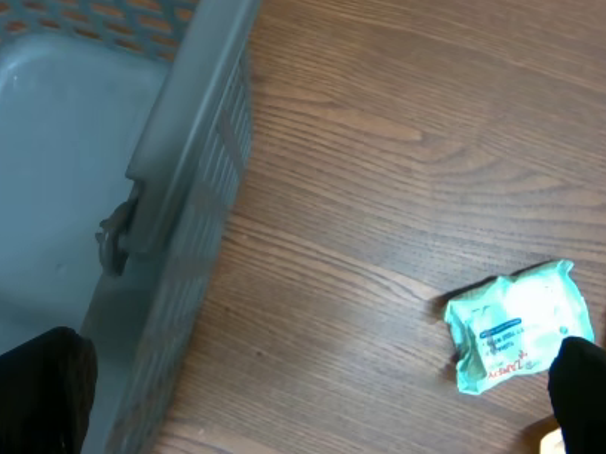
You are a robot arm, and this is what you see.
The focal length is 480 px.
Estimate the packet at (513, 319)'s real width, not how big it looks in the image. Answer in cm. Just about 7.5cm.
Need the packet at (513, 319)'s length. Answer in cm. Somewhere around 10.5cm.
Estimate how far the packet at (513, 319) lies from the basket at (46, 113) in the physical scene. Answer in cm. Close to 40.8cm.
